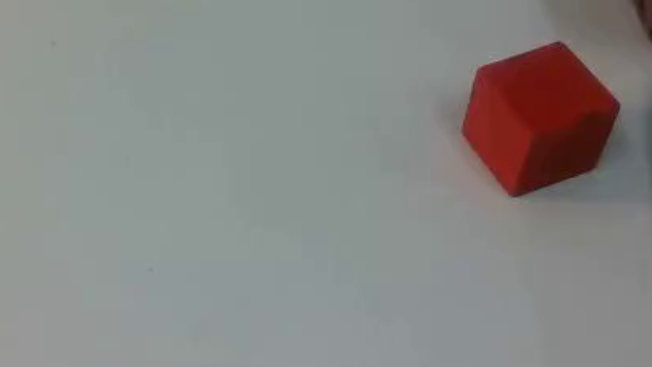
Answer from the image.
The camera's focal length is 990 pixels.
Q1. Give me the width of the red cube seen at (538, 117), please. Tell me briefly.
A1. Roughly 7.3 cm.

